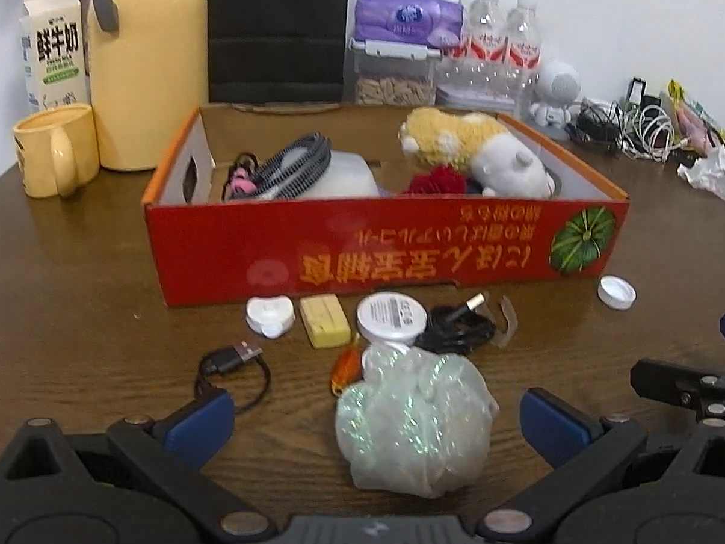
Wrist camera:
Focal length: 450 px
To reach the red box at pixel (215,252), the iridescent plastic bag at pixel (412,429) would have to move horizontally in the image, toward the left.
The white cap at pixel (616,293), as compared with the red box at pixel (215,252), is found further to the right in the image.
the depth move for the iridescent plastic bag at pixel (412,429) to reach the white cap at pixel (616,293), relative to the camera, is farther
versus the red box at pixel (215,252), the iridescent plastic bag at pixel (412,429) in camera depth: closer
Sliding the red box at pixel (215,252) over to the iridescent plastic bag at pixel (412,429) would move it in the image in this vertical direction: down.
